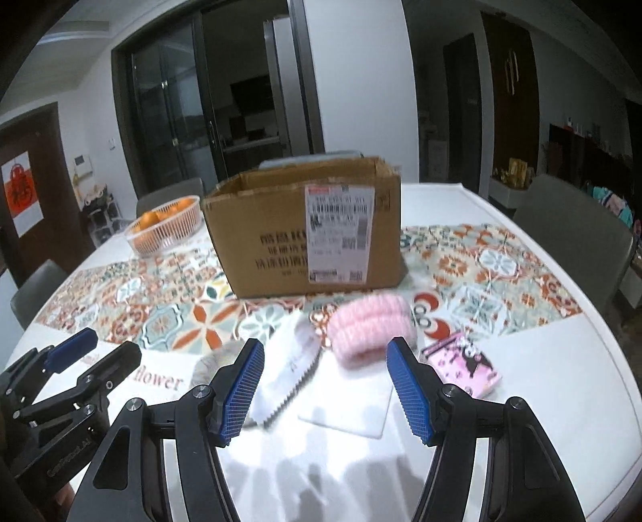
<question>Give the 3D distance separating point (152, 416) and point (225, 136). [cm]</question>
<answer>Approximately 407.8 cm</answer>
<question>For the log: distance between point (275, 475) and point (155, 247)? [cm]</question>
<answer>Approximately 60.4 cm</answer>
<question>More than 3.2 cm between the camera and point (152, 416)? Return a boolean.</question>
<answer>True</answer>
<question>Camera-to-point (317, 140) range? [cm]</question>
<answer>Approximately 135.0 cm</answer>
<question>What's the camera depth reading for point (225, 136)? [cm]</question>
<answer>Approximately 315.9 cm</answer>
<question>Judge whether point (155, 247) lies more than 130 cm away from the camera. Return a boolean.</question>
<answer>False</answer>
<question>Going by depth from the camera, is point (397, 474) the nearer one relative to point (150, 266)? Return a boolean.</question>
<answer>True</answer>
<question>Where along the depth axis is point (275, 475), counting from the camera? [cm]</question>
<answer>Approximately 15.5 cm</answer>
